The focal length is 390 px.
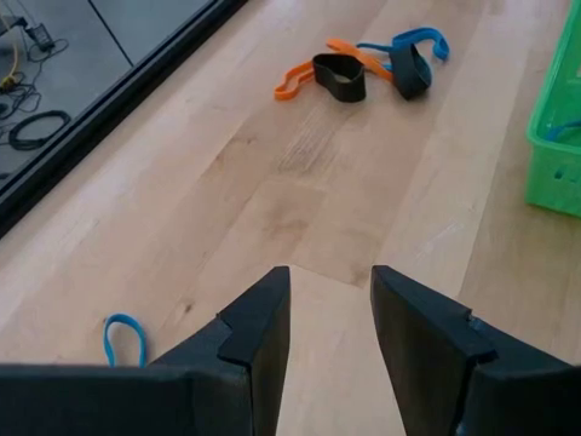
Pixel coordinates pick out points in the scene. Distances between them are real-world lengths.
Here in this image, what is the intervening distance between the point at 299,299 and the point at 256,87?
208 millimetres

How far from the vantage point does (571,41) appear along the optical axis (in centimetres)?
24.8

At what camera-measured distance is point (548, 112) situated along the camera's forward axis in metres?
0.231

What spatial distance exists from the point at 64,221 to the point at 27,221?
3.3cm

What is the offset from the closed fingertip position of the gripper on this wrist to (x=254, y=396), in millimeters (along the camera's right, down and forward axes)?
(-17, 8, -48)

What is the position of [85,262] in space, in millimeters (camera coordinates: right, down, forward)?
(-135, 29, 259)

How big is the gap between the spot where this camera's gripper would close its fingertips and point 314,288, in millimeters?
111

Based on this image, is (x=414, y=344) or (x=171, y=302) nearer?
(x=414, y=344)

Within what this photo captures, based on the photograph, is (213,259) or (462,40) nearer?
(213,259)

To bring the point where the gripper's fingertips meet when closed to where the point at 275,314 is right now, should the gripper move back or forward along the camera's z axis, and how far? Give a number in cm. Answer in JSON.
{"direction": "back", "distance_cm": 3.2}

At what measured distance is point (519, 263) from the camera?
206mm

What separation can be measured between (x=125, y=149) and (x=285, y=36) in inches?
7.50

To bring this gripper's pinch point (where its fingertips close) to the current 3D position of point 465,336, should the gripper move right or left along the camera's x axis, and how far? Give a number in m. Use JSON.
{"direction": "right", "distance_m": 0.018}

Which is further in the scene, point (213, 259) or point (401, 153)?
point (401, 153)

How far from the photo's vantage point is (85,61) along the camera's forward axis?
219.8 cm

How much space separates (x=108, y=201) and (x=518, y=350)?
288 mm

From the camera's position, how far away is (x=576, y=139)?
0.245 m

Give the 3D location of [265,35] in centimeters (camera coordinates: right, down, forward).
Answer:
(-2.5, -18.4, 39.7)

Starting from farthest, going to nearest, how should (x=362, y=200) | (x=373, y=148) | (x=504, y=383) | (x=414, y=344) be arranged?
(x=373, y=148) > (x=362, y=200) > (x=414, y=344) > (x=504, y=383)

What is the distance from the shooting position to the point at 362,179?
26.0cm

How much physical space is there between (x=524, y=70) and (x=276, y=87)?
0.638 feet

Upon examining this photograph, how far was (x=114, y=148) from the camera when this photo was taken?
12.91 inches

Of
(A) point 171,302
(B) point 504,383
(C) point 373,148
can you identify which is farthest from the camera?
(C) point 373,148

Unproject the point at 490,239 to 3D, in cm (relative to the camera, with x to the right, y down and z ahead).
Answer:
(11.2, 1.2, 21.7)

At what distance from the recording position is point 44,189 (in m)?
0.307

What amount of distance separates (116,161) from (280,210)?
15.1 cm

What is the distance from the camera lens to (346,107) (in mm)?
308
